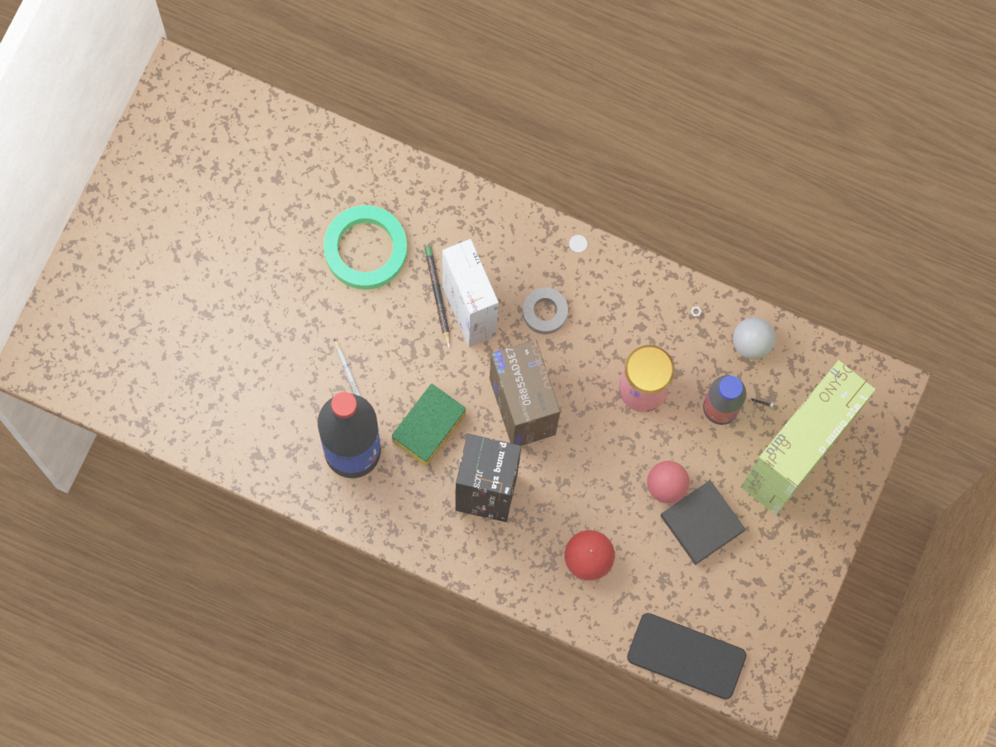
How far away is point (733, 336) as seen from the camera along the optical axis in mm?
3533

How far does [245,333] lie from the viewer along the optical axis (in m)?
3.55

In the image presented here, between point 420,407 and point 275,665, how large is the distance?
916 millimetres

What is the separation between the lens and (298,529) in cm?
430.7

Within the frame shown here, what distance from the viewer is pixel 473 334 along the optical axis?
3.49m

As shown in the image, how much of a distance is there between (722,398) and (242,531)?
1.15 m

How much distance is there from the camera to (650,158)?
14.627ft

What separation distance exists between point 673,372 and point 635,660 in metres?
0.38

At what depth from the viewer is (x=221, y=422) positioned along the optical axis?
352.2cm

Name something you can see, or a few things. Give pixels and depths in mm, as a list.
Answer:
- sponge (428, 424): 3485 mm
- box (524, 393): 3381 mm

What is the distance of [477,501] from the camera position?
3394mm

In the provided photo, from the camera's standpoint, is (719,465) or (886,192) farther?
(886,192)

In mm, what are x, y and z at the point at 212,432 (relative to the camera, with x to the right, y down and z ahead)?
(-383, 78, 3519)

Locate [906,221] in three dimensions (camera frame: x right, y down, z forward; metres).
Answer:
(0.691, -0.258, 4.442)

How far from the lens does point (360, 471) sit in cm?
346.8

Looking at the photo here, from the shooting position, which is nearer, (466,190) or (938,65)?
(466,190)

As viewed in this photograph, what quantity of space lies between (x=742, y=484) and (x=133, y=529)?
123.1cm

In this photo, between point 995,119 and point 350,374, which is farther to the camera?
point 995,119
